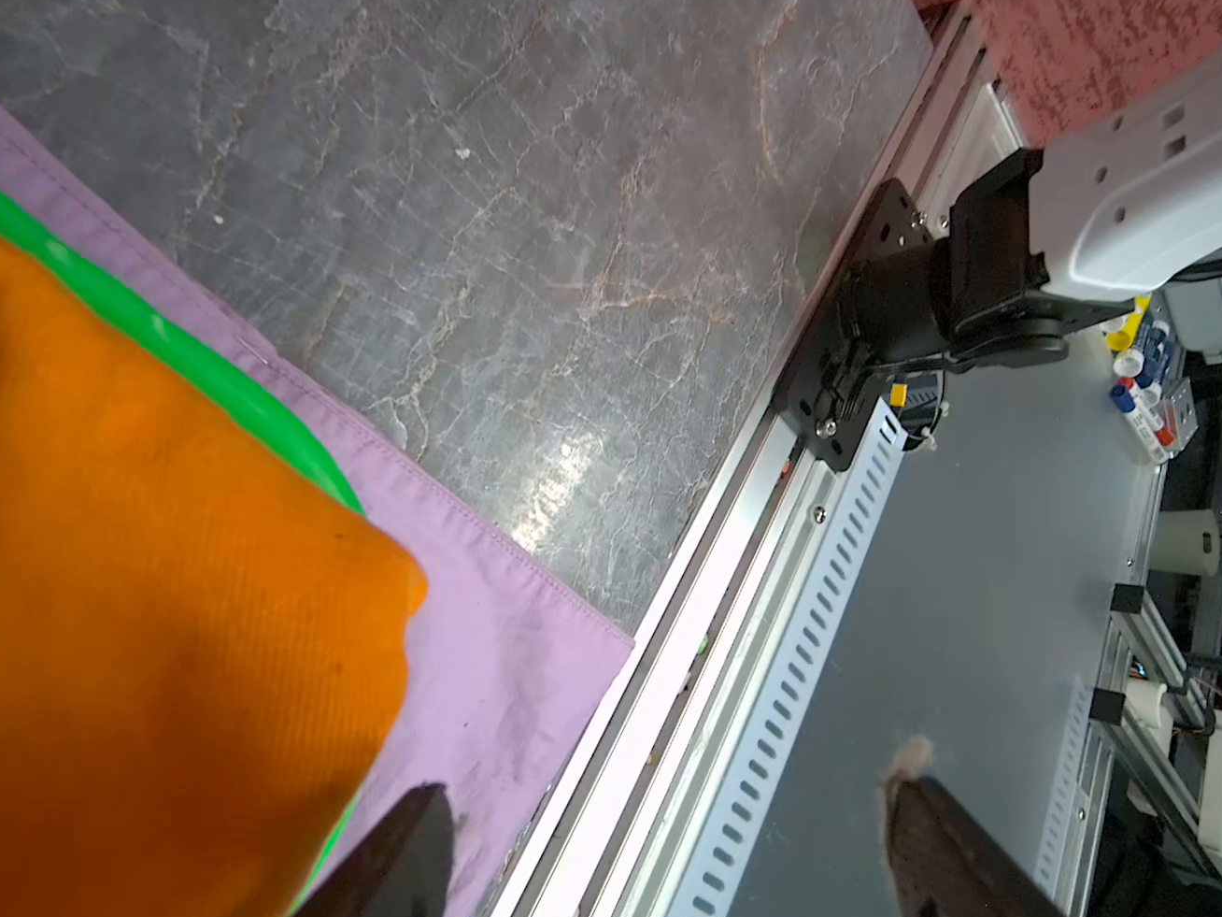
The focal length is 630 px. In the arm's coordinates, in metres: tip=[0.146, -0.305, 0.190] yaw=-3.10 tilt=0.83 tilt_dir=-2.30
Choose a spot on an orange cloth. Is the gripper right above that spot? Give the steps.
Orange cloth: at (23, 580)
Spot straight below the gripper: (388, 635)
Error right in the picture ≈ -0.079 m
Error up in the picture ≈ 0.033 m
Picture right, in the arm's axes = (cos(yaw), sin(yaw)) = (cos(-3.10), sin(-3.10)) = (-0.999, -0.042)
Picture up, in the arm's axes = (-sin(yaw), cos(yaw)) = (0.042, -0.999)
Move = error right · picture right + error up · picture up = -0.079 · (-0.999, -0.042) + 0.033 · (0.042, -0.999) = (0.080, -0.030) m
New position = tip + move = (0.146, -0.305) + (0.080, -0.030) = (0.226, -0.335) m
Length of the move = √(0.080² + (-0.030)²) = 0.085 m
Lined up (within 0.02 m)? 0.085 ≥ 0.02, so no
